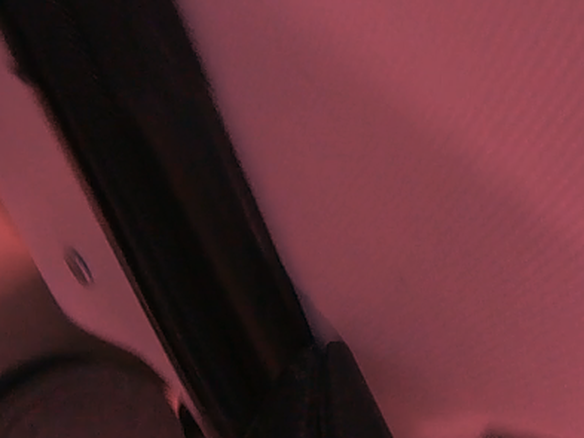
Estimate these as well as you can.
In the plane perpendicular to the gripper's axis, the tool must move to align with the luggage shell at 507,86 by 2 centimetres right and 5 centimetres up.
